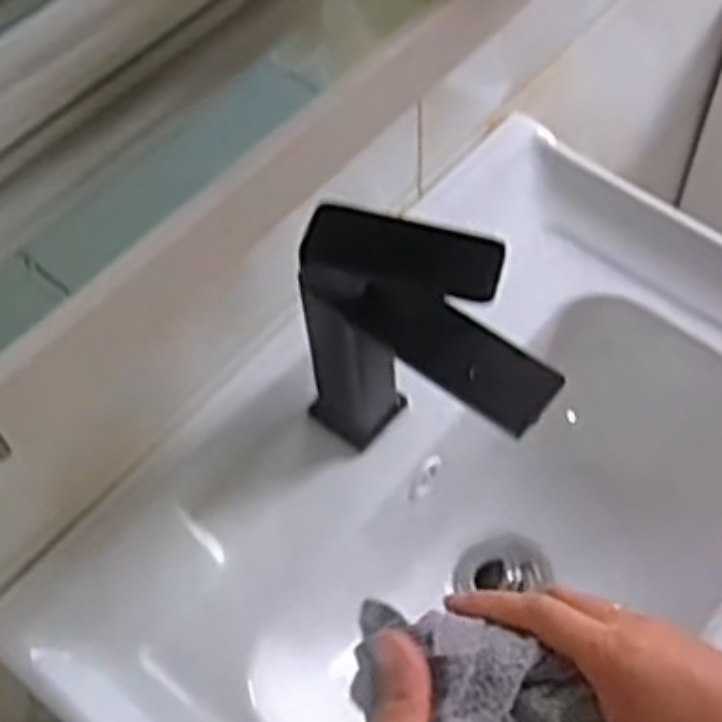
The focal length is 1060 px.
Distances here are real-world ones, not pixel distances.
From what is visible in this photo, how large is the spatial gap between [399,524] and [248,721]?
6.15 inches

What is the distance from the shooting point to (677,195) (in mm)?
1223

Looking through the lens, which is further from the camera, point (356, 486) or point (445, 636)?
point (356, 486)

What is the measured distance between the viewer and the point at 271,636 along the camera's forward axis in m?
0.628

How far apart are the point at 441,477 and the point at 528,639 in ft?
0.803

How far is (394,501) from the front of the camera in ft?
2.235

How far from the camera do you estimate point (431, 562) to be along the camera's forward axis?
722 mm

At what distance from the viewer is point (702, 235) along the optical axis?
28.15 inches

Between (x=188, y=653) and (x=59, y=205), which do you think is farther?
(x=188, y=653)

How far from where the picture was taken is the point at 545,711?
46.9 centimetres

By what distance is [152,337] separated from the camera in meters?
0.630

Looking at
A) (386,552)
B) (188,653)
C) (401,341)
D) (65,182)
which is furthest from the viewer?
(386,552)

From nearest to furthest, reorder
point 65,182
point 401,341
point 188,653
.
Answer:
point 65,182 < point 401,341 < point 188,653

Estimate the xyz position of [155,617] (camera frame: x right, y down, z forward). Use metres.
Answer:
(-0.119, 0.148, 0.624)

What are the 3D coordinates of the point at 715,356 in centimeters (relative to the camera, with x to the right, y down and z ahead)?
(23.6, -0.4, 70.2)

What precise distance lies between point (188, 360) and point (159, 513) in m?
0.093

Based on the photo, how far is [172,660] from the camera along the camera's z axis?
617 mm

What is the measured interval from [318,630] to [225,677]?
0.195ft

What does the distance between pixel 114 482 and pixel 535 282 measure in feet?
1.044

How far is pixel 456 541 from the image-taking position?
0.745m

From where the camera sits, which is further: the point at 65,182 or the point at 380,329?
the point at 380,329

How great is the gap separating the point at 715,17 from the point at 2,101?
0.871 m

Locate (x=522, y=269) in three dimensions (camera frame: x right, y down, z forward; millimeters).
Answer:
(115, -66, 746)
